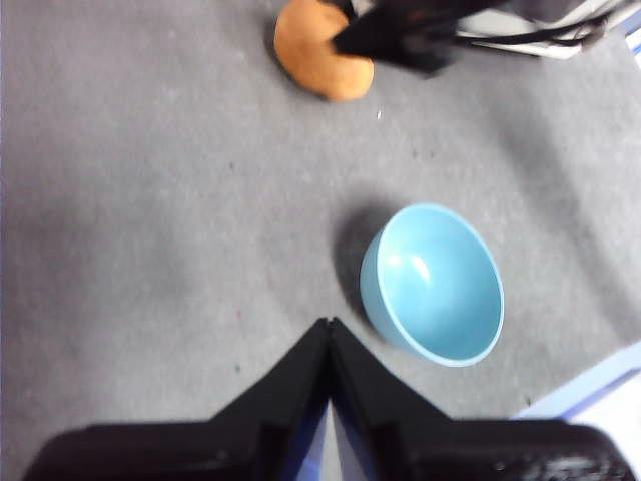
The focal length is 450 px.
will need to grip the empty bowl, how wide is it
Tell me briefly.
Probably around 11.6 cm.

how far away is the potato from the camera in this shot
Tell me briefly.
It's about 37.1 cm away.

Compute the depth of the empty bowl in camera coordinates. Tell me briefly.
It's 38.4 cm away.

